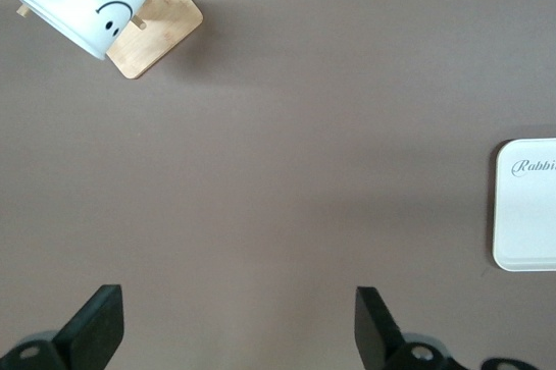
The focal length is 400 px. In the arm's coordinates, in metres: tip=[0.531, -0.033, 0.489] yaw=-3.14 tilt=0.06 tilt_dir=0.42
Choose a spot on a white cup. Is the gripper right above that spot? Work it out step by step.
White cup: at (92, 15)
Going straight down, the gripper lands at: (275, 161)
Gap right in the image: about -0.157 m
Gap up in the image: about 0.171 m
Image right, in the arm's axes = (cos(yaw), sin(yaw)) = (cos(-3.14), sin(-3.14)) = (-1.000, -0.002)
Image up, in the arm's axes = (-sin(yaw), cos(yaw)) = (0.002, -1.000)
Move = gap right * image right + gap up * image up = -0.157 * (-1.000, -0.002) + 0.171 * (0.002, -1.000) = (0.157, -0.171) m
Target = tip + move = (0.531, -0.033) + (0.157, -0.171) = (0.688, -0.204) m
Distance to move = sqrt(0.157^2 + (-0.171)^2) = 0.232 m
Lined up (within 0.02 m)? 0.232 >= 0.02, so no
